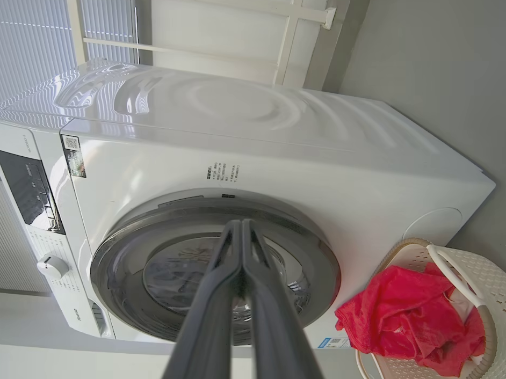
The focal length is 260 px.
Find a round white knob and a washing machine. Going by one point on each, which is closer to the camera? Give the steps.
Round white knob: pixel (53, 267), depth ≈ 50.0 cm
Washing machine: pixel (149, 152), depth ≈ 38.1 cm
Comparison: 38.1 < 50.0
Closer to the camera: washing machine
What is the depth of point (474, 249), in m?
0.47
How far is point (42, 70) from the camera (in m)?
1.03
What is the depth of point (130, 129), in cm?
40.3
